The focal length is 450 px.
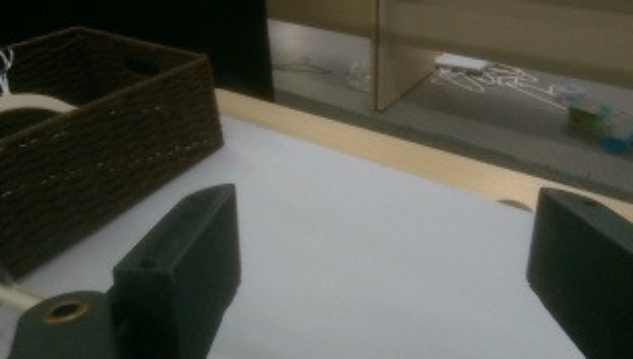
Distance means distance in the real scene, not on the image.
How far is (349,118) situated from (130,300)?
6.390 feet

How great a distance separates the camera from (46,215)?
1.375 ft

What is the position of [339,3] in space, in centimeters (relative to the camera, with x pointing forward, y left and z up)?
(187.0, -9.8, 73.6)

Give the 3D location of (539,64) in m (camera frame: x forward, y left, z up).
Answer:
(1.549, -0.795, 0.408)

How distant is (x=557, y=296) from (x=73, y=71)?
70.4cm

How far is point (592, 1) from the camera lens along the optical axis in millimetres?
1347

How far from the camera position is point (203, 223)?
0.09 meters

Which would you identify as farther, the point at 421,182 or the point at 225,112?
the point at 225,112

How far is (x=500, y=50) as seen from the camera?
1612 millimetres

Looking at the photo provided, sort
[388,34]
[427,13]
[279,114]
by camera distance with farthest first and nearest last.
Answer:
[388,34] → [427,13] → [279,114]

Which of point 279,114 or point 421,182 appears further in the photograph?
point 279,114

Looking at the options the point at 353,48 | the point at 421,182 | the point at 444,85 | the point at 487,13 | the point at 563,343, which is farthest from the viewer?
the point at 353,48

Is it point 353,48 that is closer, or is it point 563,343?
point 563,343

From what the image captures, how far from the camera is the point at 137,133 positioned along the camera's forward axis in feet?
1.56

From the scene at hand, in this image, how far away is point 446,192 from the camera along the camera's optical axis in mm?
481

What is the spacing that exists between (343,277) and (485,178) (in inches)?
9.57

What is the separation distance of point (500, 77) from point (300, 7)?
1.09 metres

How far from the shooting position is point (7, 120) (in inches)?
21.19

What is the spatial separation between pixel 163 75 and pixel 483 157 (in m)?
1.48

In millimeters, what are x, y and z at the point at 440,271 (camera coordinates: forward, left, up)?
(392, -110, -81)

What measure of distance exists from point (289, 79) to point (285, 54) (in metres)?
0.35

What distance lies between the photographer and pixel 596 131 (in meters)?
1.79

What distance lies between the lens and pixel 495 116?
6.446ft
